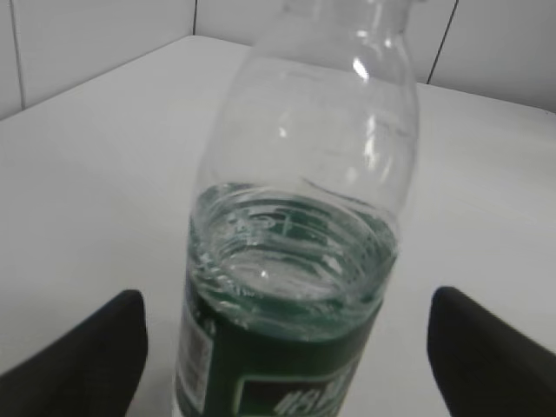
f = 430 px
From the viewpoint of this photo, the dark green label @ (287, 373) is 10.8 cm away.
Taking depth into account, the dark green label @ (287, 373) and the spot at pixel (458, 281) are 20.1 cm apart.
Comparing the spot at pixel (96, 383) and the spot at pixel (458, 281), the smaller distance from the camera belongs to the spot at pixel (96, 383).
